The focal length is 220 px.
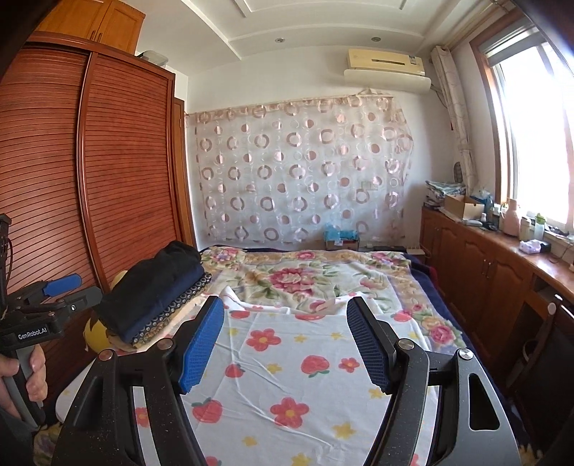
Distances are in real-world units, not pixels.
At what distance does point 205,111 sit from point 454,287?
9.316 ft

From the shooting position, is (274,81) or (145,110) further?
(274,81)

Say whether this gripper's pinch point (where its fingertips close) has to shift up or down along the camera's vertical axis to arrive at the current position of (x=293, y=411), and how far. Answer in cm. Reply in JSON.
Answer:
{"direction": "down", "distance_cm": 27.9}

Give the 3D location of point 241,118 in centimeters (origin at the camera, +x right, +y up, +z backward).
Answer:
(-45.0, 125.5, -193.8)

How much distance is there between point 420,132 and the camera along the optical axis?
1.744 m

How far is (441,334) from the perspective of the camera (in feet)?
2.346

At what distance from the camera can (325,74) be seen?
66.75 inches

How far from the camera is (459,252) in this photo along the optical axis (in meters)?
1.292

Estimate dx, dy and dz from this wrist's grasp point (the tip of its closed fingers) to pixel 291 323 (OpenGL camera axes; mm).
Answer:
(13, -181, -458)

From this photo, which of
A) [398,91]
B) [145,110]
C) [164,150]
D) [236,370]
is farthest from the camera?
[398,91]

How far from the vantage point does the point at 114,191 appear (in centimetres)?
77.3

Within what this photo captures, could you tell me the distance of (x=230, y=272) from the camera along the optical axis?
138.1 cm

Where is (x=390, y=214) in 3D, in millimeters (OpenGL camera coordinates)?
(1042, 301, -2053)

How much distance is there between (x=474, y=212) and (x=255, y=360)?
5.976ft

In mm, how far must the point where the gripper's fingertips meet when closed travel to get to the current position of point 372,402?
368

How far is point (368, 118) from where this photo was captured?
178.4 centimetres

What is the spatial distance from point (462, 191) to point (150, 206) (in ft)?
7.967

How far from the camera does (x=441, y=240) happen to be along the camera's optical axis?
1.565 m

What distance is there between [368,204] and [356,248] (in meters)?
0.497

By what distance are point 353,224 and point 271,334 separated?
5.910 feet

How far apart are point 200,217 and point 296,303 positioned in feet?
5.732

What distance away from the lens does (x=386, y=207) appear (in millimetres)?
2039

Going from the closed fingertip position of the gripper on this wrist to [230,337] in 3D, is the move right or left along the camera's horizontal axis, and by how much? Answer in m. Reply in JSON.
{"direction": "left", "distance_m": 0.152}

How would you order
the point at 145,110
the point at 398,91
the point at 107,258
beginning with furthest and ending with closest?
the point at 398,91 > the point at 145,110 > the point at 107,258

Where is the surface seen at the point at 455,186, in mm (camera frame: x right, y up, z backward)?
(1565, 534, -1573)

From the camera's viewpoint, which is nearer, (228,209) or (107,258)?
(107,258)

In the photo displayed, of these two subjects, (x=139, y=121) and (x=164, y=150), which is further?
(x=164, y=150)
